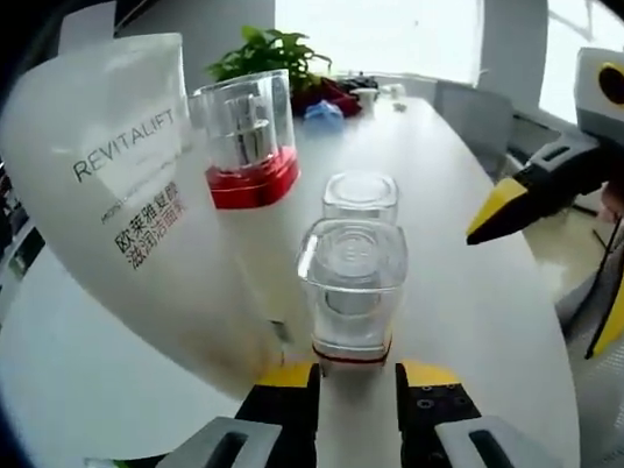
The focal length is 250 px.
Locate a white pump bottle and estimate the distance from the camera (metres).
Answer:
(245, 147), 0.085 metres

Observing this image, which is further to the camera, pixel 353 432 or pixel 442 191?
pixel 442 191

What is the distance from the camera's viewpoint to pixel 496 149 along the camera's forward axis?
1.006 meters

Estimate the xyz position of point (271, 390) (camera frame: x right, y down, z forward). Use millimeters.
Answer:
(-18, 59, 80)

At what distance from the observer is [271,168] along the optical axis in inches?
3.62

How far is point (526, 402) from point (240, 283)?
0.202m

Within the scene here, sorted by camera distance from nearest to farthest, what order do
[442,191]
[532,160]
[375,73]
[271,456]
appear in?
[271,456] → [532,160] → [442,191] → [375,73]

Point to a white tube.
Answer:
(128, 205)

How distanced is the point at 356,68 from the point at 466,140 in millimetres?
1192

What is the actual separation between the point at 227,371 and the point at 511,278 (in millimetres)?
251

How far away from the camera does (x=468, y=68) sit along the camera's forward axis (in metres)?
1.373

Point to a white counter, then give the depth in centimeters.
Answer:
(466, 310), 16.7 centimeters

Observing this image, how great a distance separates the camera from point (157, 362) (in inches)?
6.21

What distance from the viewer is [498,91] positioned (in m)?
1.320

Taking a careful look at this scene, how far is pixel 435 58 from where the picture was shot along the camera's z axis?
4.721 feet

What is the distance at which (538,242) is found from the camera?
117.7 centimetres

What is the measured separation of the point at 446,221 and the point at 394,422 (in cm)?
22.9

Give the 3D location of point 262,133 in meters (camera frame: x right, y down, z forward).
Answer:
(-0.020, -0.038, 0.088)

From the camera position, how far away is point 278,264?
0.106 m
